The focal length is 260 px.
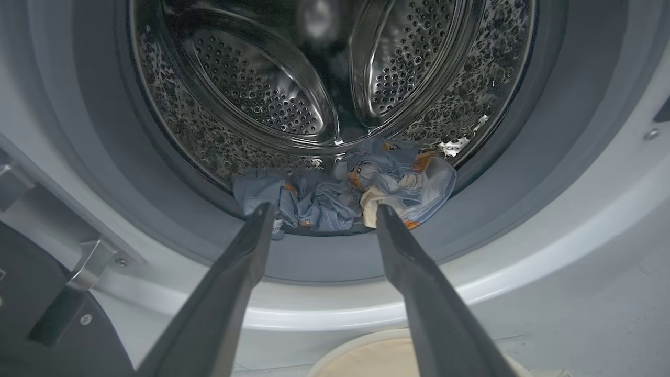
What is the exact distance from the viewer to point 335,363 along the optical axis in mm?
332

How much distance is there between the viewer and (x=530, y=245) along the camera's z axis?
0.221m

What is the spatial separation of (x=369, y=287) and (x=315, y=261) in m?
0.065

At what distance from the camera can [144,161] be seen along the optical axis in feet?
0.559

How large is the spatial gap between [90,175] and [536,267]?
14.07 inches

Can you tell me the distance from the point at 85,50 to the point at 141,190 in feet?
0.288

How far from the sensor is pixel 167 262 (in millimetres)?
224

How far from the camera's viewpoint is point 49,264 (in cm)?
15.9

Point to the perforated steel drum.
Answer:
(261, 94)

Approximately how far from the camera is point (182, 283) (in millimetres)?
251

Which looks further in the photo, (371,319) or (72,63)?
(371,319)

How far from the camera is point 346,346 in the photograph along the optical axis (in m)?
0.333

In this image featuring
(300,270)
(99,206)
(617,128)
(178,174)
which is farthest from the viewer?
(300,270)

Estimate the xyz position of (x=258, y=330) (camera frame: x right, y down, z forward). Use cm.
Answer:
(-8.9, 17.7, 30.8)

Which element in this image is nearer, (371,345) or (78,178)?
(78,178)

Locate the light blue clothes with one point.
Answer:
[346,193]

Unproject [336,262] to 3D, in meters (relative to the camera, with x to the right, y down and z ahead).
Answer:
(0.005, 0.091, 0.292)

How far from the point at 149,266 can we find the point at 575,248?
1.230ft

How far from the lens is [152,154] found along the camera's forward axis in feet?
0.595
